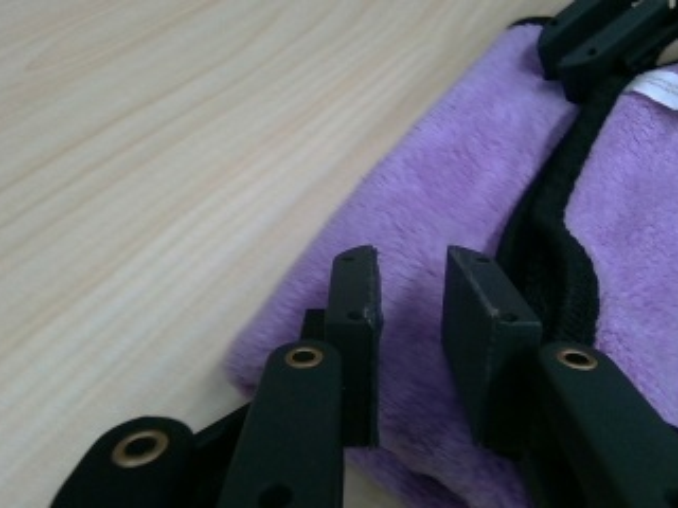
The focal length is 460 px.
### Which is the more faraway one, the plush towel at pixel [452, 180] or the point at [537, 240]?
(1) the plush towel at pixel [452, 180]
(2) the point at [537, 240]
(1)

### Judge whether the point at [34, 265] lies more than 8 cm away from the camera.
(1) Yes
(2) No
(1)

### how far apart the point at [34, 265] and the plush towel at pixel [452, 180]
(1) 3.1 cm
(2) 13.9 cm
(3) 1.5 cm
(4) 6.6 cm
(2)

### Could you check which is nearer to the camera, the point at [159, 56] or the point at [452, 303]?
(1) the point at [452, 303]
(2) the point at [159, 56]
(1)

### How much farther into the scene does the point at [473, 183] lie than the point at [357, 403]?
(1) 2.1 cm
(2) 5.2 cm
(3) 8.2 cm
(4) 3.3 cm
(3)

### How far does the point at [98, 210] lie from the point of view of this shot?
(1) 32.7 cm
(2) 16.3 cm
(2)

